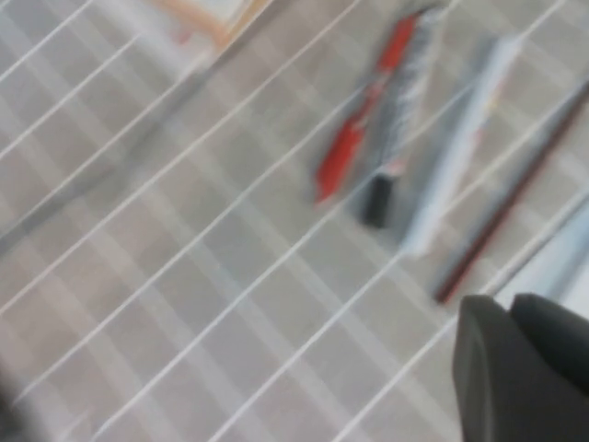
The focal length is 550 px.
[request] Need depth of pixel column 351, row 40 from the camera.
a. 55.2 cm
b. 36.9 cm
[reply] b
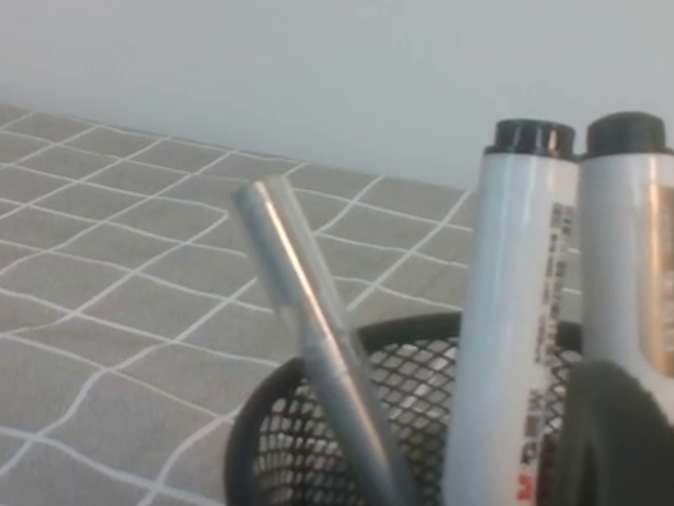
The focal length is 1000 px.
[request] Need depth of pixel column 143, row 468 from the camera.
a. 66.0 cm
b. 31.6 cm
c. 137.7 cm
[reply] b
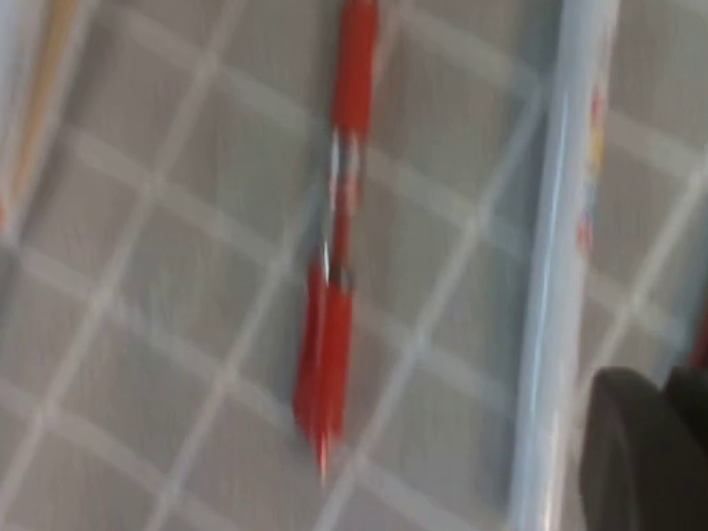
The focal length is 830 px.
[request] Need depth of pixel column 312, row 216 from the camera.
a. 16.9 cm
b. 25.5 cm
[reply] b
